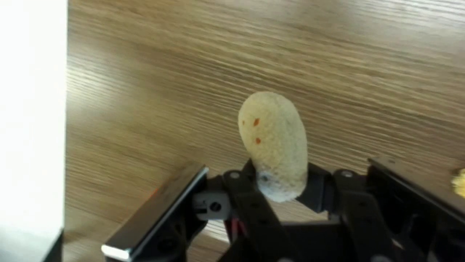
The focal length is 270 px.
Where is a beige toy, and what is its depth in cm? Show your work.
Position in the image: (271, 129)
Edge pixels: (249, 154), (305, 135)
Apparent size = sqrt((305 - 249)^2 + (154 - 135)^2) = 59 px
Physical size ≈ 3.1 cm
Depth = focal length * physical size / apparent size = 270 * 3.1 / 59 = 14.2 cm
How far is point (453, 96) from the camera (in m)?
0.200
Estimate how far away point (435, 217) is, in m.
0.098
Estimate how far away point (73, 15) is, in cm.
25.2
